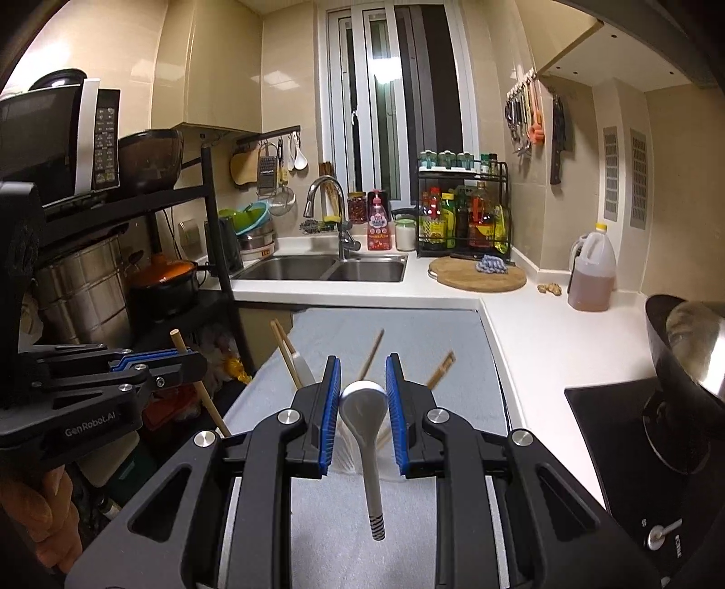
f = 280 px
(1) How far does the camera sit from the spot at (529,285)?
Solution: 79.7 cm
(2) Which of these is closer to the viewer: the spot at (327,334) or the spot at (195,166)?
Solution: the spot at (327,334)
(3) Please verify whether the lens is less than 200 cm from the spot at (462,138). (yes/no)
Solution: yes
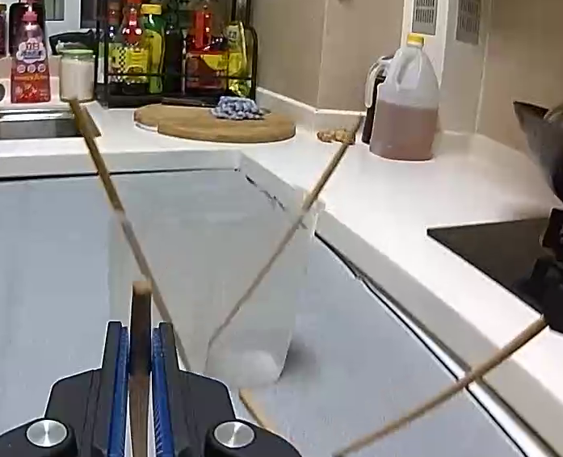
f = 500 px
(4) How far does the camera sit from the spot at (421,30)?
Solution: 103.8 cm
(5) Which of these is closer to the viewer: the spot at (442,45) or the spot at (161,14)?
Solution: the spot at (442,45)
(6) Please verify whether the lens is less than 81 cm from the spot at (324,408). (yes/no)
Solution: yes
